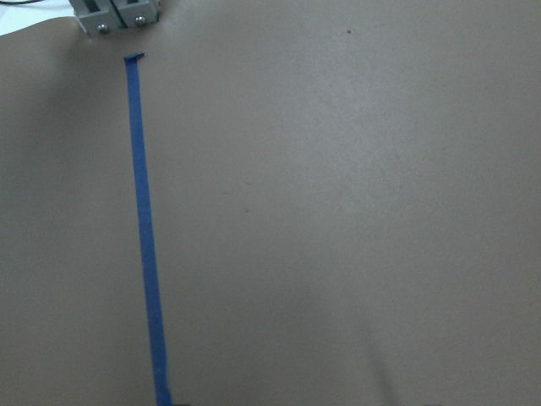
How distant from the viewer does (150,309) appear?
261 millimetres

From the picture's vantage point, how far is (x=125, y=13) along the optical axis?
32.4 cm

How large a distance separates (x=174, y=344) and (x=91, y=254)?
8.9 centimetres

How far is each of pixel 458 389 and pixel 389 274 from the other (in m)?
0.077

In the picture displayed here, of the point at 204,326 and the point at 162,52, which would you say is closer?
the point at 204,326

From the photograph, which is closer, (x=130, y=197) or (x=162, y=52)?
(x=130, y=197)

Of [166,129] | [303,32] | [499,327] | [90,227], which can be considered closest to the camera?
[499,327]

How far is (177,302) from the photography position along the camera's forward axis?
0.262 metres

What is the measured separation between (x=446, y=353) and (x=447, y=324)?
0.057 ft

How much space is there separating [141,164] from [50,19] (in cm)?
17.7

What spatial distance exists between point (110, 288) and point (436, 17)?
33.6 centimetres

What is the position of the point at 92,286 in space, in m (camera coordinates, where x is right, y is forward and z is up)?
(-0.123, 0.269, -0.058)

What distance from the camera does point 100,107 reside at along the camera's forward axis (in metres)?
0.318

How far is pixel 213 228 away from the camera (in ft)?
0.914

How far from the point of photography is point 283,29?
33.5 cm

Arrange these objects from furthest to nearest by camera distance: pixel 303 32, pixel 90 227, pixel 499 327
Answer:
1. pixel 303 32
2. pixel 90 227
3. pixel 499 327

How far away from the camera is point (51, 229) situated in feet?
0.937

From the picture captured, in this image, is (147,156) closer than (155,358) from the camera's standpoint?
No

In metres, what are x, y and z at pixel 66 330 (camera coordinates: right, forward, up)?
(-0.137, 0.260, -0.086)

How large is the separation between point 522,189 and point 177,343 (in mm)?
259

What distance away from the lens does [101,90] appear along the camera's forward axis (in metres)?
0.324

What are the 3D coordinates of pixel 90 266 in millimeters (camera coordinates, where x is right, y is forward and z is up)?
(-127, 274, -46)

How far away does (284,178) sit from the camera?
0.288 m
